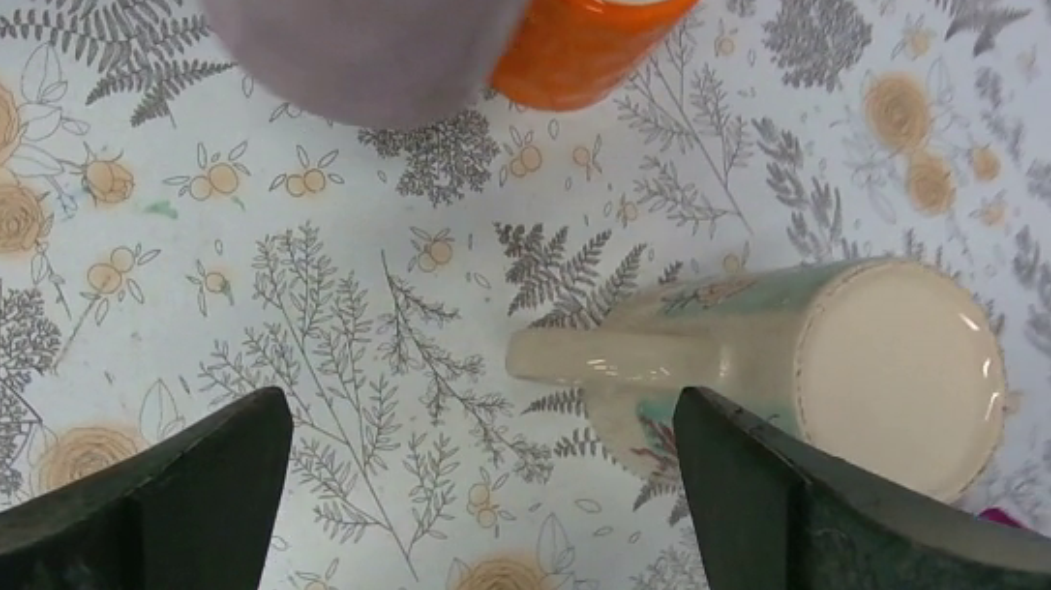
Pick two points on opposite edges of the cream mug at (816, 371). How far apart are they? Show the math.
Physical size ≈ 15.6 cm
Opposite edges: (510, 347), (1006, 386)
Size in the image = √((1006 − 510)² + (386 − 347)²) = 498 px
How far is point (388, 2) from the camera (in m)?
0.17
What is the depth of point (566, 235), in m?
0.34
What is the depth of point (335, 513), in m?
0.31
